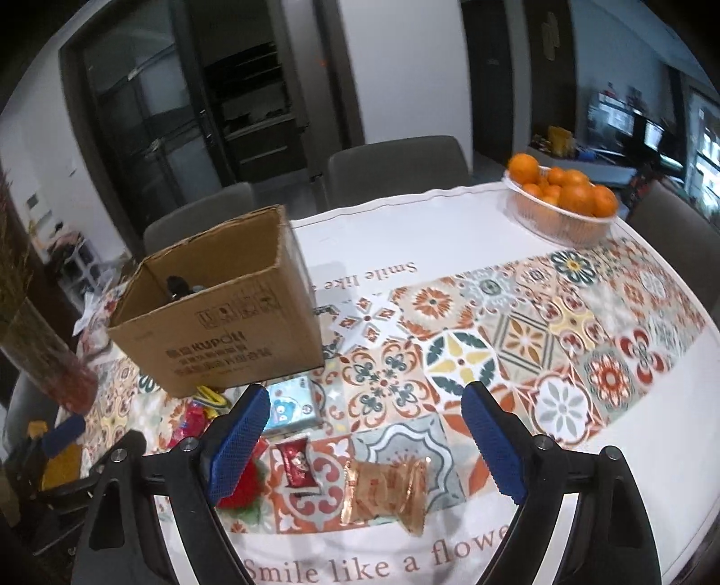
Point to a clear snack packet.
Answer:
(387, 490)

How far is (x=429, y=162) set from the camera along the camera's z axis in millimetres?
617

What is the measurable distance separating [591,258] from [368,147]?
55.1 cm

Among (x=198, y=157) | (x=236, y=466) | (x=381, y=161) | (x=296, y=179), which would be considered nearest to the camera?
(x=236, y=466)

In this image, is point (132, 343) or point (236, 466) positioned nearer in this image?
point (236, 466)

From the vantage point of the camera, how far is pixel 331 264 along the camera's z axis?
0.456 meters

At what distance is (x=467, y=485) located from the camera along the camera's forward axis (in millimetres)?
207

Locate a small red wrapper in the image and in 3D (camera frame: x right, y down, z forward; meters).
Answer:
[298,462], at (-0.063, 0.145, 0.231)

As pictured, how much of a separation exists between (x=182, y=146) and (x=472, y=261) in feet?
5.046

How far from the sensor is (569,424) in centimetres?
21.7

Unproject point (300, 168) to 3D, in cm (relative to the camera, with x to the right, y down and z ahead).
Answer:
(-74.5, -165.2, 288.3)

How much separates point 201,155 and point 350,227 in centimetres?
123.8

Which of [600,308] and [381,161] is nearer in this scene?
[600,308]

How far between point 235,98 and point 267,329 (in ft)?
11.908

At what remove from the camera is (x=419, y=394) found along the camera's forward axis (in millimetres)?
280

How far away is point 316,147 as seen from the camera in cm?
136.8

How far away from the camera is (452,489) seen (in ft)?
0.679

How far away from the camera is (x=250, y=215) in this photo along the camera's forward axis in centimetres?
31.3

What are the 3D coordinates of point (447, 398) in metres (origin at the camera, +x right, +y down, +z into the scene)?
(0.087, 0.092, 0.272)
